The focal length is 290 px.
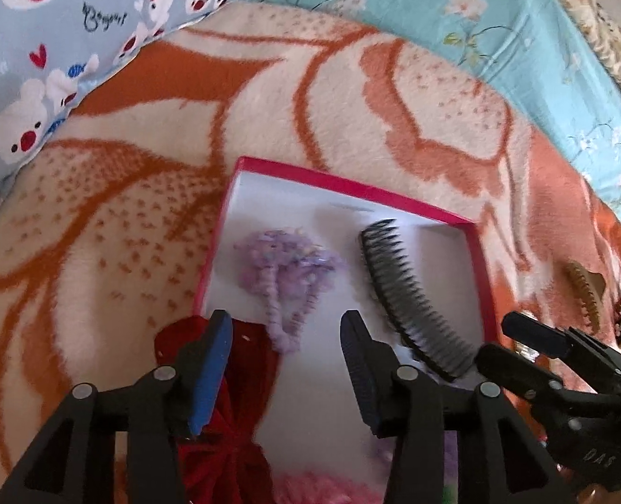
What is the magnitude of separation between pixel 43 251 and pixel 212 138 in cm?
16.3

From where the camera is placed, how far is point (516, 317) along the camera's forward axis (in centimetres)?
16.2

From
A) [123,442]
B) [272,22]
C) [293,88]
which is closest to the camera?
[123,442]

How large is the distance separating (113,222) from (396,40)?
402mm

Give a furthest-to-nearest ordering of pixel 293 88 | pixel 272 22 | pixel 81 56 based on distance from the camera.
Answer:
1. pixel 272 22
2. pixel 293 88
3. pixel 81 56

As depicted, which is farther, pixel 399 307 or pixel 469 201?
pixel 469 201

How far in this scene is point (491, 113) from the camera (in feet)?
1.09

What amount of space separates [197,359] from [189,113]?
229mm

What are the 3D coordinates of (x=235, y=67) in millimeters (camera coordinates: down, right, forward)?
(-202, -78, 266)

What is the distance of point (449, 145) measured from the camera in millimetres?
311

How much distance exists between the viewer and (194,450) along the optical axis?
100 mm

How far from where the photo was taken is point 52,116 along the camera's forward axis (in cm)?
15.5

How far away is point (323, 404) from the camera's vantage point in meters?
0.15

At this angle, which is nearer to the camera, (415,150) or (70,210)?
(70,210)

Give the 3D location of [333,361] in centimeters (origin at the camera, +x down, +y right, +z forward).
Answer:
(6.4, 1.4, 16.1)

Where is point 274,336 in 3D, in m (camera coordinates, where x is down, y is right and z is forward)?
(0.044, -0.018, 0.146)

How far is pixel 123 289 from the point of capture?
146 mm

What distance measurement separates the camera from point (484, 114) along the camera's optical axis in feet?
1.10

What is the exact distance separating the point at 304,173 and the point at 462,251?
0.15 m

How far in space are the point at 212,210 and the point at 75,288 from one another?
0.11 meters

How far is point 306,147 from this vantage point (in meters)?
0.25

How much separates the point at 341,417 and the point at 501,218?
300mm
